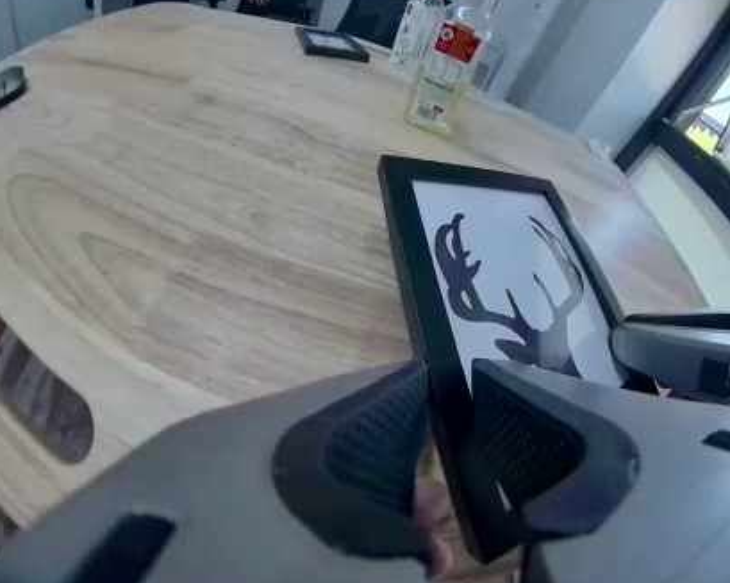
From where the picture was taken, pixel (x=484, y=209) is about 137mm away.
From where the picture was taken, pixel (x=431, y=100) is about 237mm away.
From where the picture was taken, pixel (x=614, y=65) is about 447mm away.
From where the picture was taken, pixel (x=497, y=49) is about 1176mm away.
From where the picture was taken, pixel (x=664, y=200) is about 535mm away.
